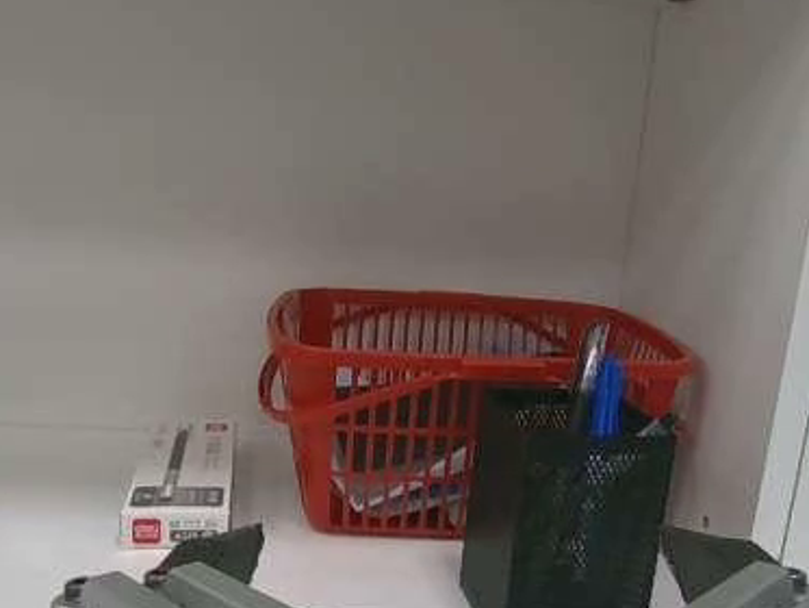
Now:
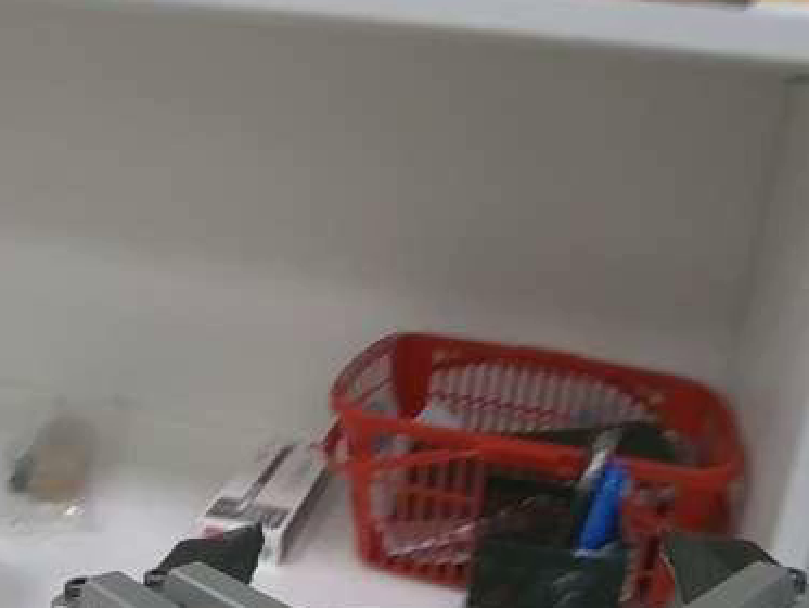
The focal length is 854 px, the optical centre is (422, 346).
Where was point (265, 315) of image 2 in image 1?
[128, 291]
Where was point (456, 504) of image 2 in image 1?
[430, 440]
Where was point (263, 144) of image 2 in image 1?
[114, 90]
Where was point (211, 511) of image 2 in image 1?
[133, 501]
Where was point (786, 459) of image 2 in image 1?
[772, 325]
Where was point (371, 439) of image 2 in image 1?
[332, 381]
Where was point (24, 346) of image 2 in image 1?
out of view
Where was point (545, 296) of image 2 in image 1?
[442, 236]
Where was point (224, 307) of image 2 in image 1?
[74, 286]
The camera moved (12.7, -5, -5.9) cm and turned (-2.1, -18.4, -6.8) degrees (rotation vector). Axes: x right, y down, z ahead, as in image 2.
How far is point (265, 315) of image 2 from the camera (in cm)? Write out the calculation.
Match in image 1: (128, 291)
Lens distortion: small
Without the rotation = (128, 291) rotated by (2.1, 18.4, 6.8) degrees = (422, 246)
Parallax in x = 422 - 265 = 157 px
Pixels from centre = 422 - 422 = 0 px
Depth = (focal length * move right - pixels from centre * move ahead) / parallax = (854 * 12.7 - 0 * (-5.9)) / 157 = (10845.8 - 0) / 157 = 10845.8 / 157 = 69.1 cm
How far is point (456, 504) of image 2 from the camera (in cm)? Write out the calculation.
Match in image 1: (430, 440)
Lens distortion: small
Without the rotation = (430, 440) rotated by (2.1, 18.4, 6.8) degrees = (704, 430)
Parallax in x = 704 - 456 = 248 px
Pixels from centre = 704 - 422 = 282 px
Depth = (focal length * move right - pixels from centre * move ahead) / parallax = (854 * 12.7 - 282 * (-5.9)) / 248 = (10845.8 - (-1663.8)) / 248 = 12509.6 / 248 = 50.4 cm
